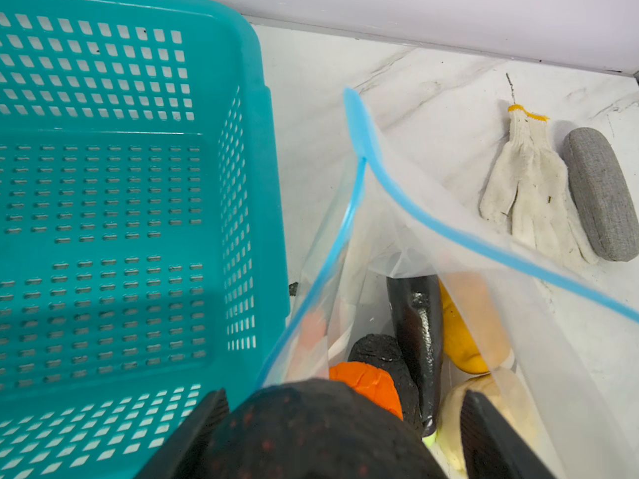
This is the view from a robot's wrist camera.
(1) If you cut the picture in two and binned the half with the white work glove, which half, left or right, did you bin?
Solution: Right.
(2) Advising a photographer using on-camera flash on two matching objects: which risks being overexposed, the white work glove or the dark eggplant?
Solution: The dark eggplant.
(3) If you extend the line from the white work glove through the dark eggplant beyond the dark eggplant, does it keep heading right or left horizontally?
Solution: Left.
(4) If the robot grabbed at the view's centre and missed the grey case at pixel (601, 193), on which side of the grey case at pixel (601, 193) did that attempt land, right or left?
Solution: Left.
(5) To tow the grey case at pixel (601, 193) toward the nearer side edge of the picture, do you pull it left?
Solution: No.
